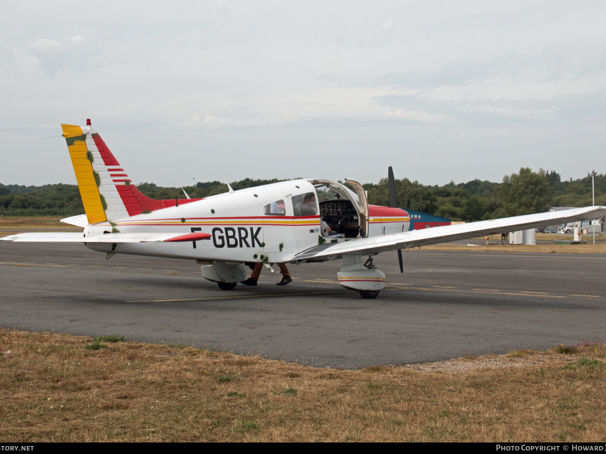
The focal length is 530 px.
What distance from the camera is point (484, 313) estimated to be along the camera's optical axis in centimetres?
1142

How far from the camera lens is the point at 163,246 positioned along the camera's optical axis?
43.0 ft

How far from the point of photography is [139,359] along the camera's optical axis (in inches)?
271

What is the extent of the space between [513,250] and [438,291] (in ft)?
72.6

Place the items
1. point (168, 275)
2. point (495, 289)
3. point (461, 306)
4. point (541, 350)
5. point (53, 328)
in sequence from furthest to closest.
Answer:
point (168, 275) → point (495, 289) → point (461, 306) → point (53, 328) → point (541, 350)

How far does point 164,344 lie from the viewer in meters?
8.03

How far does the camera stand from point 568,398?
5.32 meters

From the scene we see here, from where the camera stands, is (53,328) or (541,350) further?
(53,328)

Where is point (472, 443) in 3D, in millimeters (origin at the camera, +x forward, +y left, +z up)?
(4170, -1338, -1708)

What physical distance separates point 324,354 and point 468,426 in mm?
3155

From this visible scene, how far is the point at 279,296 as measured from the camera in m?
14.2

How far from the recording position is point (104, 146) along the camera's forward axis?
1376cm

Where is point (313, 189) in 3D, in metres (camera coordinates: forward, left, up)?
(14.62, -0.29, 1.03)

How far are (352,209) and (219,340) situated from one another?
8612 mm

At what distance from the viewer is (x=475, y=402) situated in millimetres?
5173

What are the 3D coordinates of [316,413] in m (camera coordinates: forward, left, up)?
(4.84, -0.12, -1.70)

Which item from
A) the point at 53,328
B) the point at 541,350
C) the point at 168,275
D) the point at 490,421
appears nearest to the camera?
the point at 490,421

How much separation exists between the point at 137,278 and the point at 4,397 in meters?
13.1

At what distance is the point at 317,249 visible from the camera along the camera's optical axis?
14272mm

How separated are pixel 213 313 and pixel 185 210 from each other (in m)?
3.24

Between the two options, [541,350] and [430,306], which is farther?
[430,306]

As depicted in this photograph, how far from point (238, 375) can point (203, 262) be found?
28.7 ft
